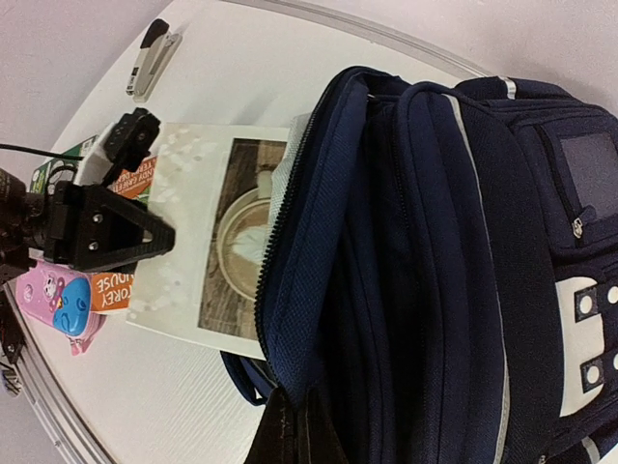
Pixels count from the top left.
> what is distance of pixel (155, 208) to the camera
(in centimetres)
23.8 centimetres
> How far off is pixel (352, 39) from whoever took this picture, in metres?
0.420 metres
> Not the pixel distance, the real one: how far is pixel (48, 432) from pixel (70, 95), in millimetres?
640 millimetres
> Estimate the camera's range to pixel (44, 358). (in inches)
16.5 inches
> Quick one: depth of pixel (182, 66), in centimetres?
48.8 centimetres
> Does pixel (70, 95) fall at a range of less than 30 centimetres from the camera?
no
